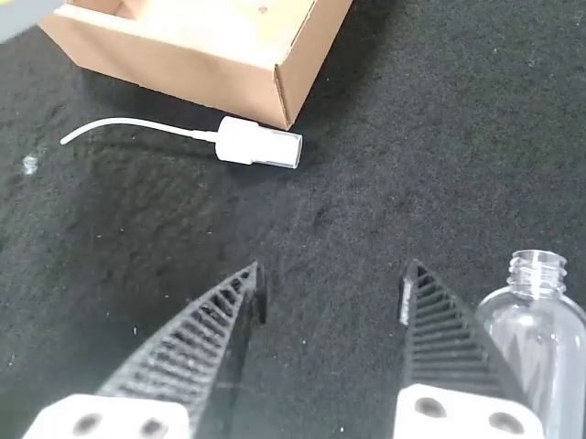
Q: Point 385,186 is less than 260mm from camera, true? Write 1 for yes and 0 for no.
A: 1
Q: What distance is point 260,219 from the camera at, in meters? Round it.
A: 0.21m.
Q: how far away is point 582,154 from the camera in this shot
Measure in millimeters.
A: 203mm.
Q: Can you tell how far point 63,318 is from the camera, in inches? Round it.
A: 8in.
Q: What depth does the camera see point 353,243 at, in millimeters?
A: 201mm.
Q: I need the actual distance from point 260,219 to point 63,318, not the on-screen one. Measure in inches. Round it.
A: 4in.
